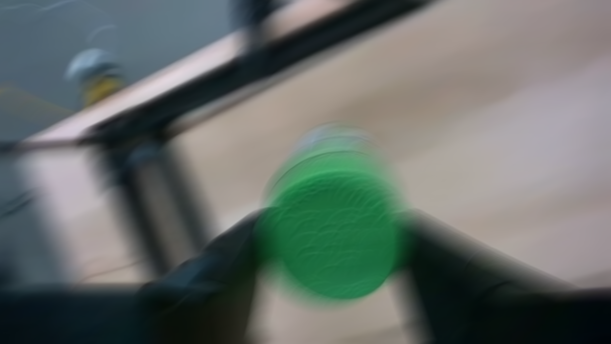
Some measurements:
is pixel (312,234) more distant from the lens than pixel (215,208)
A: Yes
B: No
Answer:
B: No
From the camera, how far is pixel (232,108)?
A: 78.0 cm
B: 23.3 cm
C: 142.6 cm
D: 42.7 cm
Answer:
B: 23.3 cm
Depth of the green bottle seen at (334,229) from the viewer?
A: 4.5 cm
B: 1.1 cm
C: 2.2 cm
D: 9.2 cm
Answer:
D: 9.2 cm
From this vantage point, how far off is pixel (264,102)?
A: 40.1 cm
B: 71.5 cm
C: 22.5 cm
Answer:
C: 22.5 cm
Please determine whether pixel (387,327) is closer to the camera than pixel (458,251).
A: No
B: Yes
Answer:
A: No
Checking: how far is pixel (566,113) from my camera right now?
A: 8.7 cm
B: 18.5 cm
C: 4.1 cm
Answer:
B: 18.5 cm
